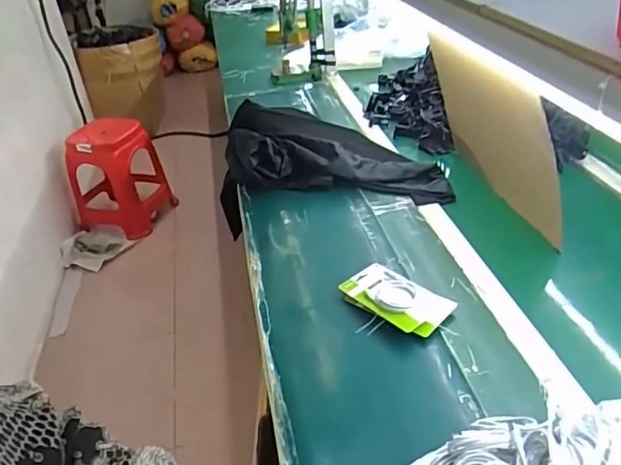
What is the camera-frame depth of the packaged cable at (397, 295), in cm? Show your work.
Opposite edges: (348, 278), (440, 324)
Actual size parallel to the image plane ≈ 18.5 cm
Size in pixels = √((440 − 348)² + (324 − 278)²) = 103 px
Focal length ≈ 520 px
Distance from the camera = focal length × actual size / size in pixels = 520 × 18.5 / 103 = 93.4 cm
